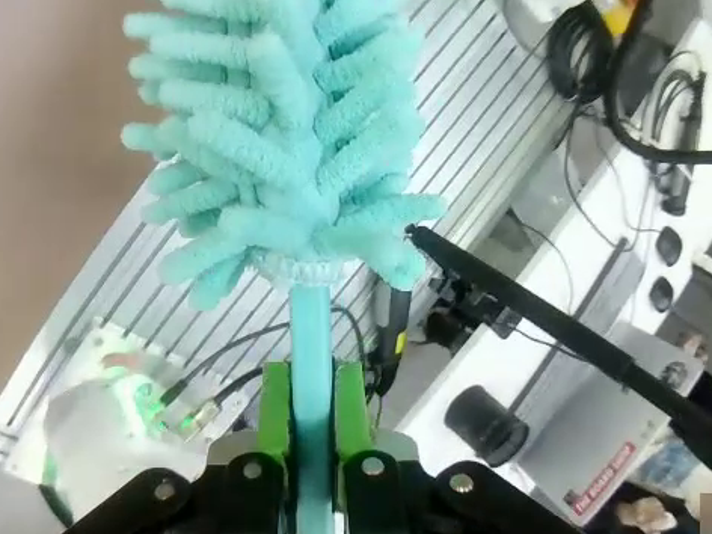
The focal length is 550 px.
Estimate depth: the surface at (328, 477). Tell me briefly.
About 13.3 cm.
Depth estimate for the surface at (184, 353), please. Tell me briefly.
Roughly 62.8 cm from the viewpoint.
Determine whether the surface at (112, 74) is positioned farther from the camera than the surface at (313, 503).
Yes.
Quick check: how far is the surface at (112, 74) from the surface at (480, 486)? Tell me briefly.
They're about 33.0 cm apart.
Estimate the distance from the camera to the surface at (216, 233). Tell me briefly.
Somewhere near 12.2 cm.
Guess how far the surface at (480, 486) is from the lens. Tell me briefly.
10.5 cm or so.
If I'm looking through this camera, how far away is the surface at (30, 30)? Tell me briefly.
About 27.2 cm from the camera.
